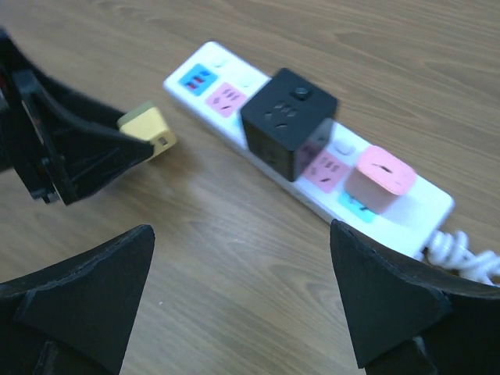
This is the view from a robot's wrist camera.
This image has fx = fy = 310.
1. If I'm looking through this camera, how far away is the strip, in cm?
approx. 25.6 cm
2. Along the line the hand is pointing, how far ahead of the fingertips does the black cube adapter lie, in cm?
approx. 11.0 cm
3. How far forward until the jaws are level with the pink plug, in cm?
approx. 7.1 cm
